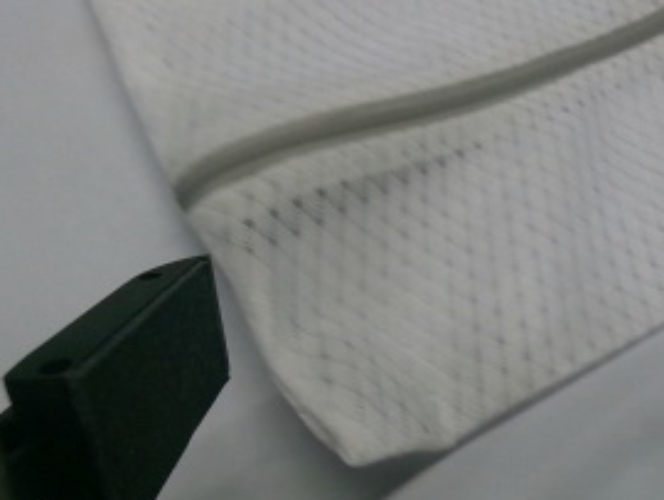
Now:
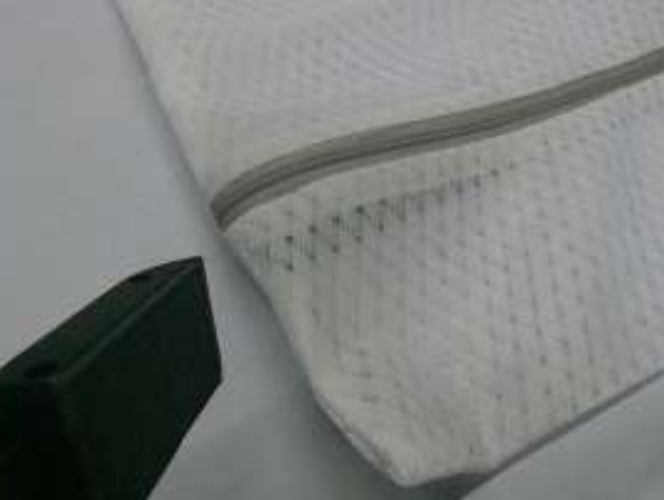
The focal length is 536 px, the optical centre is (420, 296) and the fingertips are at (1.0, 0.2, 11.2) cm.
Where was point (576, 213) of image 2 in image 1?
[540, 193]
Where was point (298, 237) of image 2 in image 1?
[259, 221]
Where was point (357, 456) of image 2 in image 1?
[311, 437]
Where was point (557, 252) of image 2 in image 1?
[519, 233]
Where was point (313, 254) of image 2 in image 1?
[273, 238]
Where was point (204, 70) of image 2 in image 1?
[168, 49]
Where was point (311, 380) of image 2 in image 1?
[268, 362]
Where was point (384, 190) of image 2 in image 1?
[347, 172]
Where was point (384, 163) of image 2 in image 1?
[347, 145]
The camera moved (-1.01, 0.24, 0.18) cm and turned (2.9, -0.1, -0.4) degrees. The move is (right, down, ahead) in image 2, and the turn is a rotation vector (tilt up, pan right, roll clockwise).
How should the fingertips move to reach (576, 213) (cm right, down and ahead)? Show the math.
Same point in image 1: (540, 193)
Lens distortion: small
With the camera's turn undone = (540, 193) rotated by (-2.9, 0.1, 0.4) degrees = (541, 222)
Parallax in x = 541 − 576 = -35 px
Pixels from centre = 541 − 420 = 121 px
Depth = (focal length × move right − pixels from centre × move ahead) / parallax = (536 × (-1.01) − 121 × 0.18) / (-35) = (-541.36 − 21.78) / (-35) = -563.14 / (-35) = 16.1 cm
Right of the camera = (x − centre x) × depth / focal length = (576 − 420) × 16.1 / 536 = 4.7 cm
Down from the camera = (y − centre y) × depth / focal length = (213 − 296) × 16.1 / 536 = -2.5 cm
From the fingertips = (right, down, depth) − fingertips = (4.7, -2.5, 16.1) − (1.0, 0.2, 11.2) = (3.7, -2.7, 4.9) cm
Between the fingers? no
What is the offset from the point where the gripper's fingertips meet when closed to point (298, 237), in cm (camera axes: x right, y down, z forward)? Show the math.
Same point in image 1: (259, 221)
Lens distortion: small
With the camera's turn undone = (259, 221) rotated by (-2.9, 0.1, 0.4) degrees = (261, 247)
Parallax in x = 261 − 298 = -37 px
Pixels from centre = 261 − 420 = -159 px
Depth = (focal length × move right − pixels from centre × move ahead) / parallax = (536 × (-1.01) − (-159) × 0.18) / (-37) = (-541.36 − (-28.62)) / (-37) = -512.74 / (-37) = 13.9 cm
Right of the camera = (x − centre x) × depth / focal length = (298 − 420) × 13.9 / 536 = -3.2 cm
Down from the camera = (y − centre y) × depth / focal length = (237 − 296) × 13.9 / 536 = -1.5 cm
From the fingertips = (right, down, depth) − fingertips = (-3.2, -1.5, 13.9) − (1.0, 0.2, 11.2) = (-4.2, -1.7, 2.7) cm
Between the fingers? no
